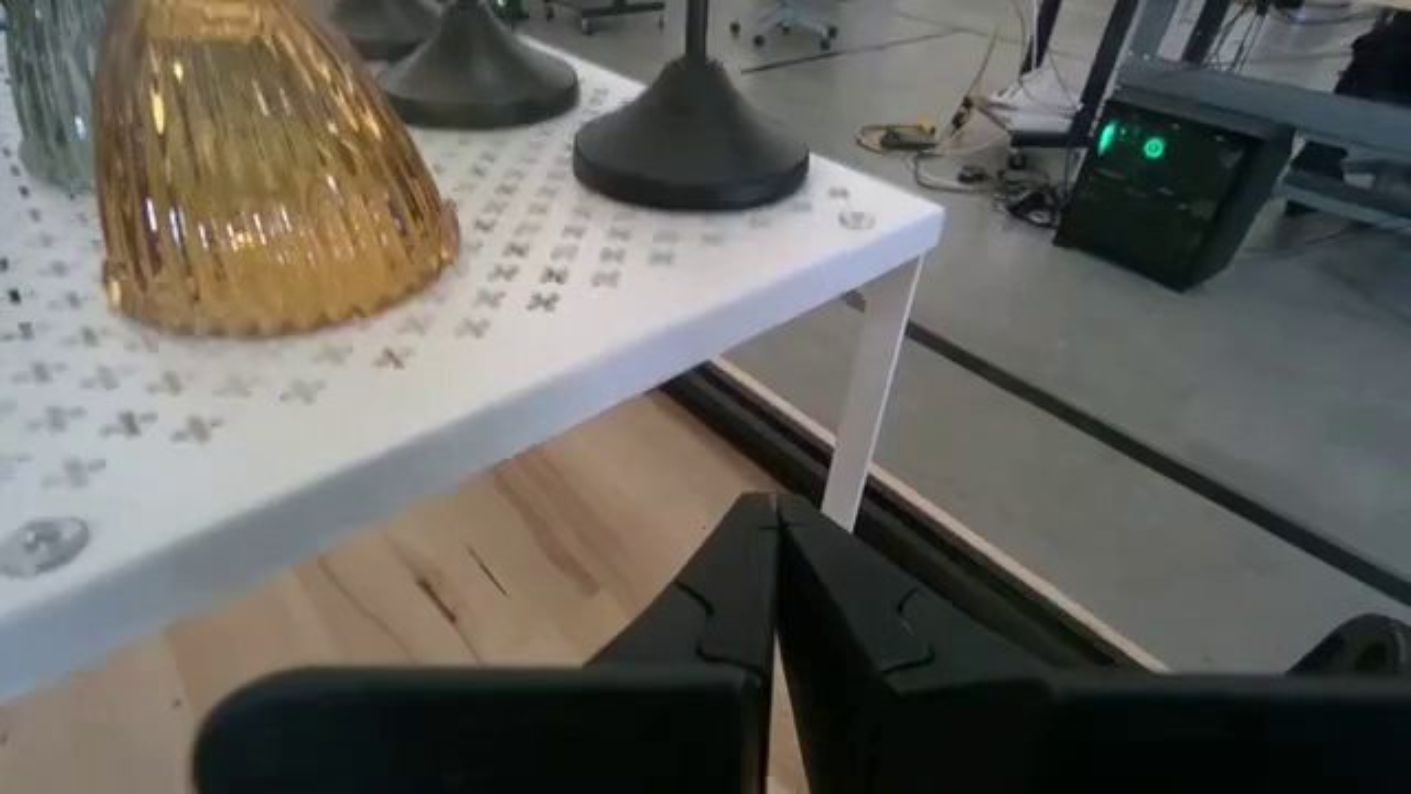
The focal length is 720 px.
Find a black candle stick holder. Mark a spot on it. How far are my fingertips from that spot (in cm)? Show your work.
Where the fingertips would meet: pixel (775, 523), depth ≈ 10.9 cm
Black candle stick holder: pixel (684, 153), depth ≈ 18.8 cm
Ahead = object depth - fingertip depth = 18.8 - 10.9 = 7.9 cm
Right of the fingertips ≈ -1.6 cm
Down from the fingertips ≈ -8.4 cm
Straight-line distance = sqrt(ahead^2 + right^2 + down^2) = sqrt(7.9^2 + (-1.6)^2 + (-8.4)^2) = 11.6 cm
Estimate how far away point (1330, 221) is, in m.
2.681
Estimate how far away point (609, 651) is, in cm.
5.9
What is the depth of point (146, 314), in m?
0.135
